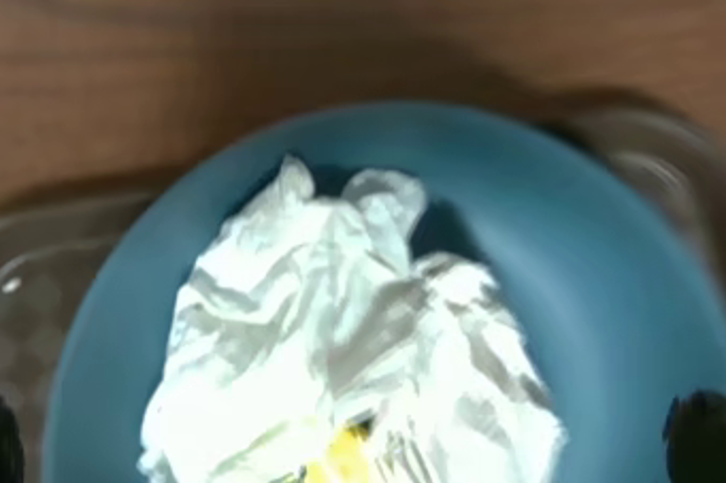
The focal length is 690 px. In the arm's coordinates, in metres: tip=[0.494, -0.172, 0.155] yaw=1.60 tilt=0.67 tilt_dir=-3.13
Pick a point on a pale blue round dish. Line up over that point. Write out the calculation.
Pale blue round dish: pixel (605, 284)
Where the gripper would land: (328, 379)
Gap right in the image ≈ 0.091 m
Gap up in the image ≈ 0.031 m
Image right, in the arm's axes = (cos(yaw), sin(yaw)) = (cos(1.60), sin(1.60)) = (-0.029, 1.000)
Image up, in the arm's axes = (-sin(yaw), cos(yaw)) = (-1.000, -0.029)
Move = gap right · image right + gap up · image up = 0.091 · (-0.029, 1.000) + 0.031 · (-1.000, -0.029) = (-0.034, 0.090) m
New position = tip + move = (0.494, -0.172) + (-0.034, 0.090) = (0.460, -0.082) m
Length of the move = √((-0.034)² + 0.090²) = 0.096 m
Lined up to begin with (within 0.02 m)? 0.096 ≥ 0.02, so no
